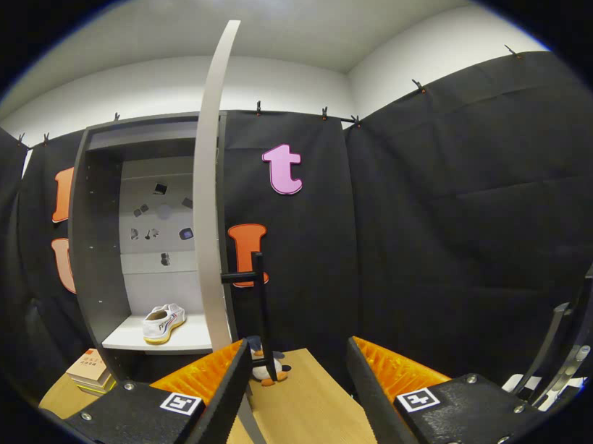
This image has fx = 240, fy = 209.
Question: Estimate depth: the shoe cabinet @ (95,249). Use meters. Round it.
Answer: 0.45

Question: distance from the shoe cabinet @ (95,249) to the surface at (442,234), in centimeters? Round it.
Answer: 110

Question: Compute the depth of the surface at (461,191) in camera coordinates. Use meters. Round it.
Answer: 0.67

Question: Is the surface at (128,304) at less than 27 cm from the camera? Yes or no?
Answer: no

